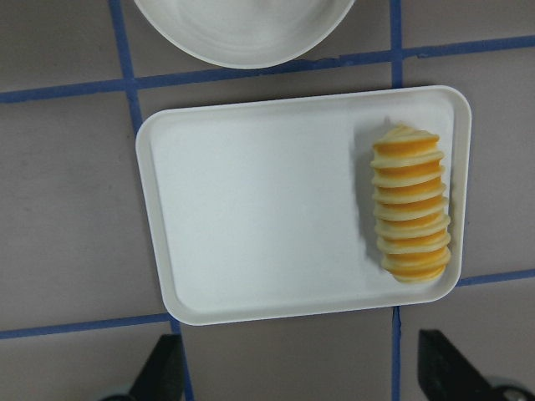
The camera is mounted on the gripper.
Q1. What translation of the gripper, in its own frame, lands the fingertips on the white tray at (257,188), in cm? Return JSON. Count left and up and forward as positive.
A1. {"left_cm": 2.4, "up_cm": 4.5, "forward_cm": 22.5}

